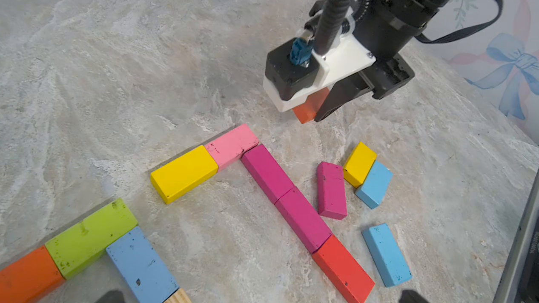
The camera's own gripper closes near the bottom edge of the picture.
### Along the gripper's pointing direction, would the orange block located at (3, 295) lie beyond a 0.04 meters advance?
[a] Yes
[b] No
a

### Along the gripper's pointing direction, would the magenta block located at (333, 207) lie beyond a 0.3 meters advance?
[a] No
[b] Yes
a

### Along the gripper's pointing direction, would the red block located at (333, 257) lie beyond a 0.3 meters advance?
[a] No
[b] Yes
a

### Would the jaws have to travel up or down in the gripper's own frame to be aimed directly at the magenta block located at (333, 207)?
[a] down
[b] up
a

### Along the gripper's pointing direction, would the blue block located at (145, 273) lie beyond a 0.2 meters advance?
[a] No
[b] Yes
a

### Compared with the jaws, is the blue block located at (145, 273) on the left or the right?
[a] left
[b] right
a

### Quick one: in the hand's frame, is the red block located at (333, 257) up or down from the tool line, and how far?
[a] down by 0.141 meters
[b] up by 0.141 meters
a

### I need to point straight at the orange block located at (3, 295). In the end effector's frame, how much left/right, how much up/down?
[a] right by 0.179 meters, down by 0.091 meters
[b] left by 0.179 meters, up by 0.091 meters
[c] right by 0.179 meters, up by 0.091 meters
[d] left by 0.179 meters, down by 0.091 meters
d

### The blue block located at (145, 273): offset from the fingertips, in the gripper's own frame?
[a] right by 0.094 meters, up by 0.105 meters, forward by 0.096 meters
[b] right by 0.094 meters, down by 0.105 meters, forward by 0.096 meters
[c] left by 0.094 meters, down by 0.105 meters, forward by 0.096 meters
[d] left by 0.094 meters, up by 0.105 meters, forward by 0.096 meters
c

